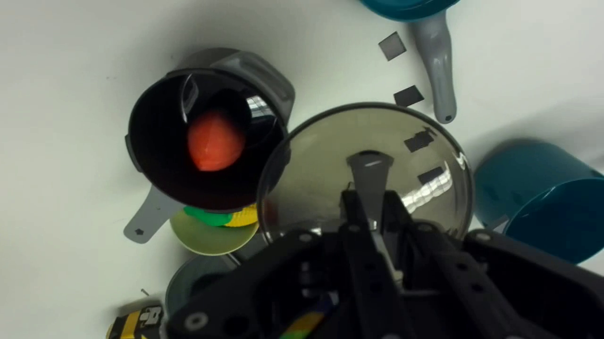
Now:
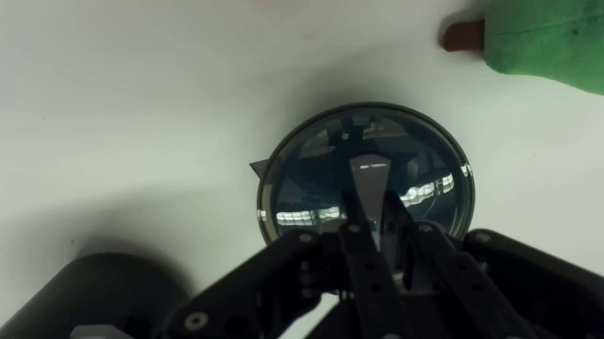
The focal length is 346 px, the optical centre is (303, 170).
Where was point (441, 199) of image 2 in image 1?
moved
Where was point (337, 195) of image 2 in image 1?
moved
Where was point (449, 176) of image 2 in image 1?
moved
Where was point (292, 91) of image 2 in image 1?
out of view
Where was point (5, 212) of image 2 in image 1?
[112, 38]
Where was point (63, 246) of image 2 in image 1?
[163, 65]
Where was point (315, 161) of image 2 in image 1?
moved
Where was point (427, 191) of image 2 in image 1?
moved
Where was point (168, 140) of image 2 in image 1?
out of view
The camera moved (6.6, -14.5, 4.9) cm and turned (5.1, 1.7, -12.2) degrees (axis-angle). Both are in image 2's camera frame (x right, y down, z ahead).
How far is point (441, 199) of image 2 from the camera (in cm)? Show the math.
Match in image 1: it moved, so can't triangulate
Depth ≈ 17.9 cm
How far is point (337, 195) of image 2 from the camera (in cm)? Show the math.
Match in image 1: it moved, so can't triangulate
Depth ≈ 17.9 cm
